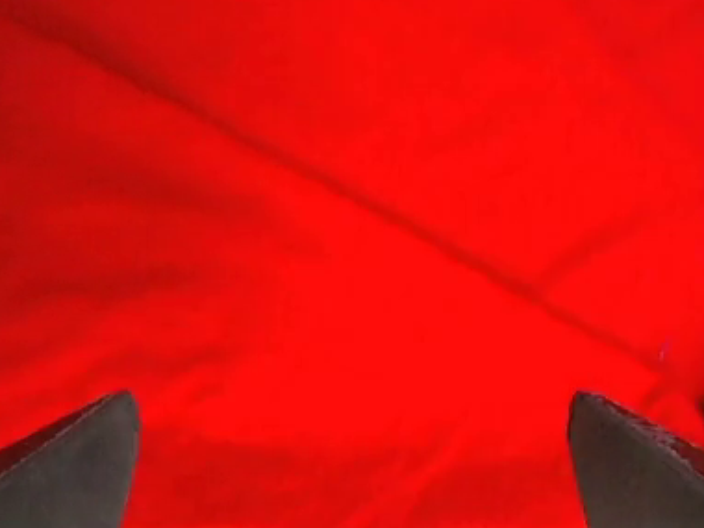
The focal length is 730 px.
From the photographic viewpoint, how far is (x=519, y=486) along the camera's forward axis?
12.75 inches

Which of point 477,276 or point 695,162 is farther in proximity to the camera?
point 695,162

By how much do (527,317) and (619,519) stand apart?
0.618ft

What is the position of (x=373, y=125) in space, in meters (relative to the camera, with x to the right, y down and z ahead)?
(0.006, -0.043, 0.232)

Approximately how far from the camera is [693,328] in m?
0.389

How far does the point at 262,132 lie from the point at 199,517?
0.125 meters

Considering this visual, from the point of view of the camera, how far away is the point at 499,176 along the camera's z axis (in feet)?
0.883

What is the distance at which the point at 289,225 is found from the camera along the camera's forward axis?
0.225 m

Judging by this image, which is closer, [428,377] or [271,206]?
[271,206]

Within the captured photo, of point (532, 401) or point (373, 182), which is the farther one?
point (532, 401)

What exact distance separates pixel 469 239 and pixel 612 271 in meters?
0.095

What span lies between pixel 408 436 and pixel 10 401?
0.145 metres

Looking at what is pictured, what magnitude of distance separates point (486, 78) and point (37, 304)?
0.530ft

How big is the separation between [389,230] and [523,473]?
14.6cm

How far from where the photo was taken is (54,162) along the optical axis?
182 millimetres

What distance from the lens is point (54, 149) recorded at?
7.14 inches

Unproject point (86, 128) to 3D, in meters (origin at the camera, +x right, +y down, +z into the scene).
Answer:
(-0.067, -0.034, 0.184)

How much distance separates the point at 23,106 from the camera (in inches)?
6.89

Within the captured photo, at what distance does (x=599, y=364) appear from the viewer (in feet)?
1.120

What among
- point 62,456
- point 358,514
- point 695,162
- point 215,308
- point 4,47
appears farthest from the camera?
point 695,162

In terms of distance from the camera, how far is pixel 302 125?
21.9 cm

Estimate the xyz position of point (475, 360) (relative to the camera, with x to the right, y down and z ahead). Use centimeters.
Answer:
(4.9, 3.9, 28.7)

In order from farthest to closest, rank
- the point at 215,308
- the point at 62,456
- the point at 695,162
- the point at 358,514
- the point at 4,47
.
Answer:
the point at 695,162 > the point at 358,514 > the point at 215,308 > the point at 4,47 > the point at 62,456
